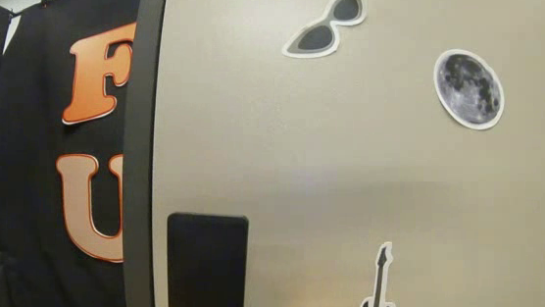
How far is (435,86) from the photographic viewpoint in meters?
0.14

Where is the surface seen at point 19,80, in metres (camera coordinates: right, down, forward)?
(-0.730, -0.277, 0.714)

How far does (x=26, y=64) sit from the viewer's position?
2.370 feet

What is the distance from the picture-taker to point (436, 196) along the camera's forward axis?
0.14 m

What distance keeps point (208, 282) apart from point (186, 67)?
0.11 meters

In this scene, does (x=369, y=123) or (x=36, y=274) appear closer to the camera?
(x=369, y=123)

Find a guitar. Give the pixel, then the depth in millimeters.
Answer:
(376,297), 131 millimeters

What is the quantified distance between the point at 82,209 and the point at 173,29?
27.23 inches

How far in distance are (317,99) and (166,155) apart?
0.242 feet

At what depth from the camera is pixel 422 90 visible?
14.1 centimetres

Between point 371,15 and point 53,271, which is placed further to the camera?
point 53,271

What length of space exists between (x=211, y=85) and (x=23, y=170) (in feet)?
2.74

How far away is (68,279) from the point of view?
2.115ft

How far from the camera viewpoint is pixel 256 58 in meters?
0.14

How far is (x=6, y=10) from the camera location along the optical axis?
737 mm

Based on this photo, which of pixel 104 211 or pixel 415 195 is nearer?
pixel 415 195

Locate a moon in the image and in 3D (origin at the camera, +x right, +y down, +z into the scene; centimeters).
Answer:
(469, 89), at (10.1, -3.9, 13.9)

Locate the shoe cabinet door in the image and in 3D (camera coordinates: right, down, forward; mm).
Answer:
[369,164], at (43, 5, 139)

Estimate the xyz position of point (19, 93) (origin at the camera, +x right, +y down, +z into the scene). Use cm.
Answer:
(-71.8, -22.8, 70.8)

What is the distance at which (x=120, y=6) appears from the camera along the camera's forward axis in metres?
0.72
